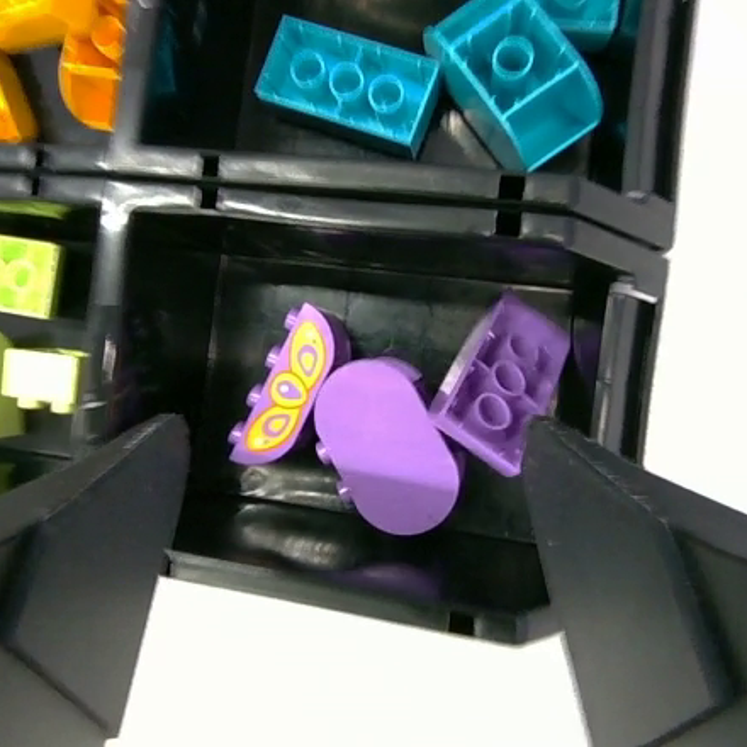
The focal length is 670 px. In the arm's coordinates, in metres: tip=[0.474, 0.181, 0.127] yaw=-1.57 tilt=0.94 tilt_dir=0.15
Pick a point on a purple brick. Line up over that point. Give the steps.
Purple brick: pixel (501, 381)
Going straight down, the gripper lands at: (403, 414)
Gap right in the picture ≈ 0.033 m
Gap up in the picture ≈ 0.012 m
Picture right, in the arm's axes = (cos(yaw), sin(yaw)) = (cos(-1.57), sin(-1.57)) = (0.001, -1.000)
Picture up, in the arm's axes = (-sin(yaw), cos(yaw)) = (1.000, 0.001)
Move = gap right × picture right + gap up × picture up = 0.033 × (0.001, -1.000) + 0.012 × (1.000, 0.001) = (0.012, -0.033) m
Target = tip + move = (0.474, 0.181) + (0.012, -0.033) = (0.486, 0.148) m
Distance to move = √(0.012² + (-0.033)²) = 0.035 m
Lined up to begin with (within 0.02 m)? 0.035 ≥ 0.02, so no
